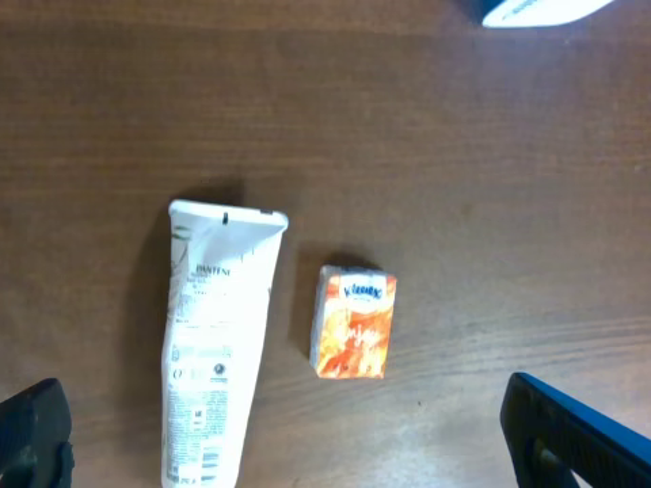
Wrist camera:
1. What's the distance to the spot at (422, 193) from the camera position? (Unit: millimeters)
335mm
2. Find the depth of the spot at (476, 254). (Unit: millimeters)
361mm
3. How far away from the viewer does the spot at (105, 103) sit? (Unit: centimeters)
25.3cm
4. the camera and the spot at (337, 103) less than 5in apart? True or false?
False
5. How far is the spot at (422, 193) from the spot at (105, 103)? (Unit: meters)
0.224m
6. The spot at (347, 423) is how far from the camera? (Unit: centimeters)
34.9cm
